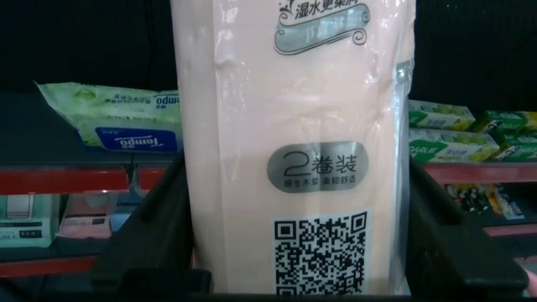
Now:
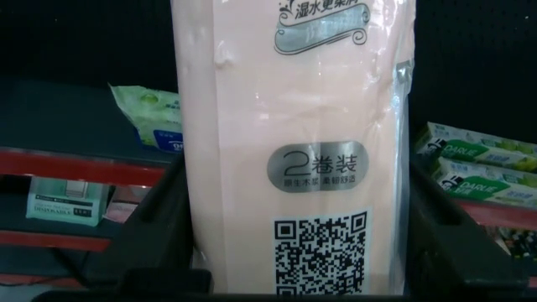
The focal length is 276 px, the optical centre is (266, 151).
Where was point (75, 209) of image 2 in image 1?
[22, 231]
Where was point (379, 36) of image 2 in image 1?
moved
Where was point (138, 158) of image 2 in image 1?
[83, 162]
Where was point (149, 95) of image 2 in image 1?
[85, 90]
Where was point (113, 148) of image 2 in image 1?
[53, 154]
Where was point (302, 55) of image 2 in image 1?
moved
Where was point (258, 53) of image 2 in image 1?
moved
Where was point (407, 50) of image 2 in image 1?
on the gripper
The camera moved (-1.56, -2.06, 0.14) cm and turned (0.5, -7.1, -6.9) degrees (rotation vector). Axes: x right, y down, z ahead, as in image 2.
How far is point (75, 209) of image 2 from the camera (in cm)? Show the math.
In image 1: (22, 231)
Lens distortion: small
Without the rotation = (22, 231) rotated by (-0.5, 7.1, 6.9) degrees = (70, 201)
Parallax in y = 201 - 209 = -8 px, too small to triangulate
Estimated depth ≈ 70.5 cm
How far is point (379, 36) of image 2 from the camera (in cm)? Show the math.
In image 1: it moved, so can't triangulate
Estimated depth ≈ 7.2 cm
